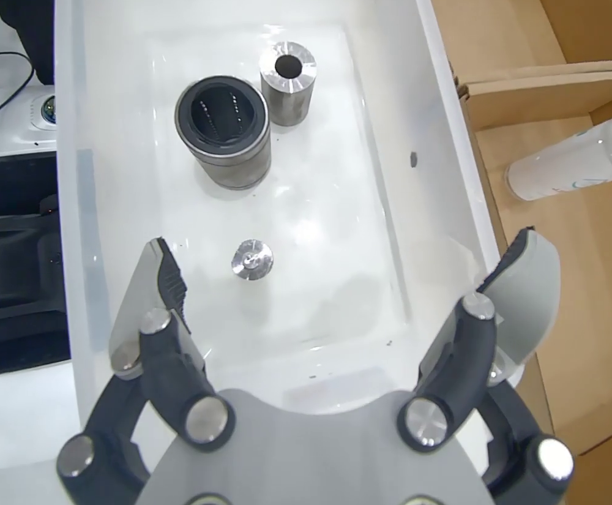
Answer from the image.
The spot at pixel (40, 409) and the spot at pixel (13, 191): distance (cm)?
Estimated: 34.6cm.
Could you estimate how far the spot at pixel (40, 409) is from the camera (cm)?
42.4cm from the camera.
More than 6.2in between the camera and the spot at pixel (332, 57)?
Yes
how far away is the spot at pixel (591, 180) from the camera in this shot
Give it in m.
Roughly 0.176m.
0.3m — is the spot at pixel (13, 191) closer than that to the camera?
No
